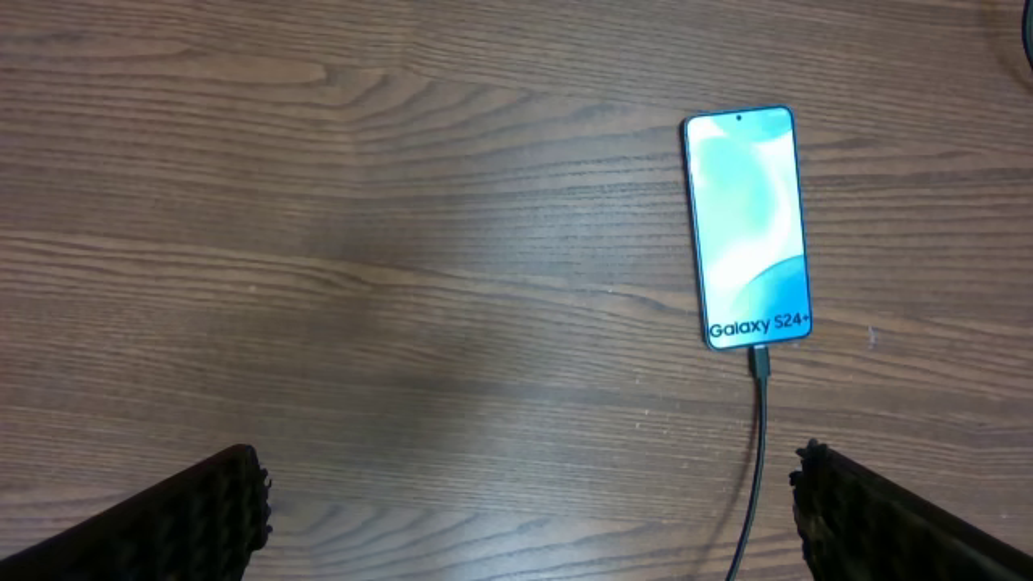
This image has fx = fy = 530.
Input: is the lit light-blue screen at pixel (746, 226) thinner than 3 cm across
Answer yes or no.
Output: No
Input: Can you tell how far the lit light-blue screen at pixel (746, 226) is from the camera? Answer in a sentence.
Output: It's 34.8 cm away.
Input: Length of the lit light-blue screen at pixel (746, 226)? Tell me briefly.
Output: Around 15.3 cm long.
